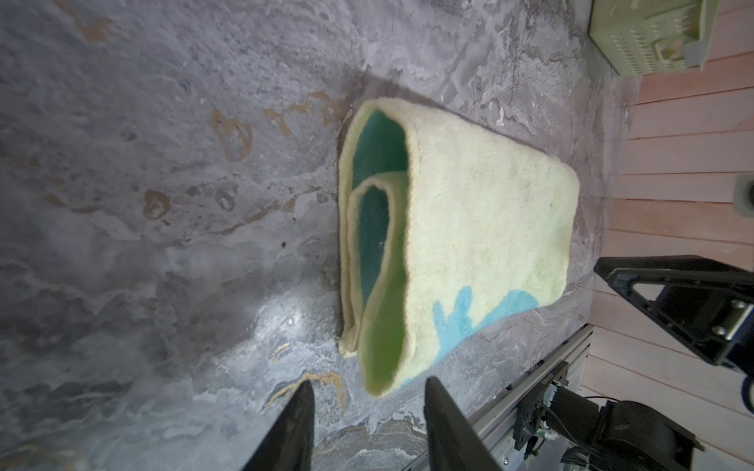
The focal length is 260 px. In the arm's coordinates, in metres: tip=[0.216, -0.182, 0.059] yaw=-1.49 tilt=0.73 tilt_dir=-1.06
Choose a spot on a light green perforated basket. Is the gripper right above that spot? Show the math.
Light green perforated basket: at (650, 36)
Going straight down, the gripper lands at: (305, 337)
Offset right in the image: about 0.379 m
Offset up in the image: about 0.214 m
Image right, in the arm's axes = (cos(yaw), sin(yaw)) = (cos(-1.49), sin(-1.49)) = (0.081, -0.997)
Image up, in the arm's axes = (-sin(yaw), cos(yaw)) = (0.997, 0.081)
Move = offset right * image right + offset up * image up = 0.379 * (0.081, -0.997) + 0.214 * (0.997, 0.081) = (0.244, -0.361) m
Target = tip + move = (0.216, -0.182) + (0.244, -0.361) = (0.460, -0.543) m
Distance to move = sqrt(0.244^2 + (-0.361)^2) = 0.436 m
Lined up (within 0.02 m)? 0.436 >= 0.02, so no
